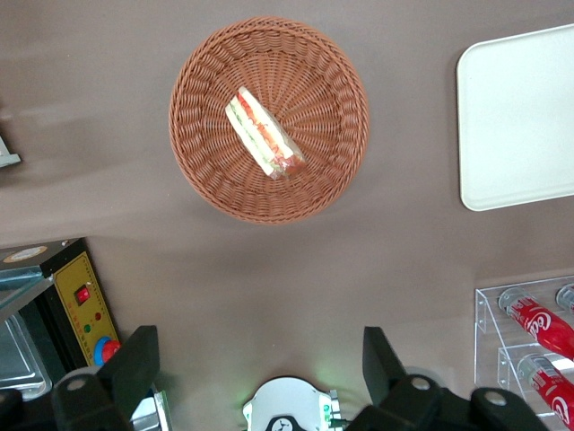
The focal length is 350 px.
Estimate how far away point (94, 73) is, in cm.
53.2
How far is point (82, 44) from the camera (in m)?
0.52
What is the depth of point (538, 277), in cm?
64.4
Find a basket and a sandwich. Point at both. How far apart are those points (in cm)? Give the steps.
Basket: pixel (207, 171), depth ≈ 55.4 cm
Sandwich: pixel (265, 136), depth ≈ 46.4 cm
Difference in the image plane ≈ 10.4 cm
Depth difference = 55.4 - 46.4 = 9.0 cm
Total distance = √(difference in the image plane² + depth difference²) = √(10.4² + 9.0²) = 13.8 cm
